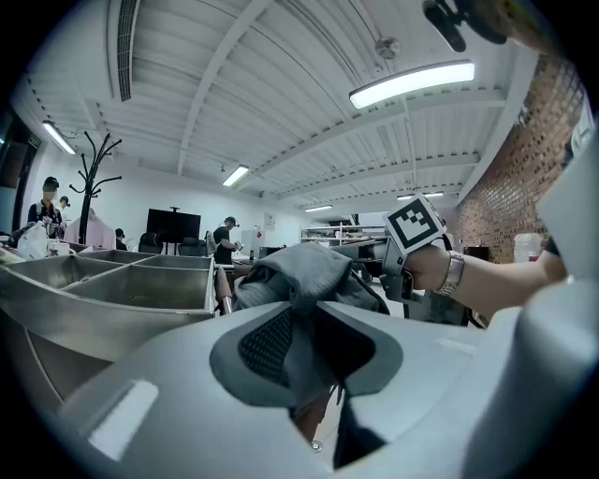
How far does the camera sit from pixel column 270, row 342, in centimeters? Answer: 7.1 centimeters or so.
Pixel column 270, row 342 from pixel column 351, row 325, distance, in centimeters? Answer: roughly 4.8 centimeters
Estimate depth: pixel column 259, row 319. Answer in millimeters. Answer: The depth is 70 millimeters.
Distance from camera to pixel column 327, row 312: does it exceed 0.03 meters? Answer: Yes
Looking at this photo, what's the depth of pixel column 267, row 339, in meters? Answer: It's roughly 0.069 meters from the lens.
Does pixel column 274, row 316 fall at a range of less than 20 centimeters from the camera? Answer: Yes
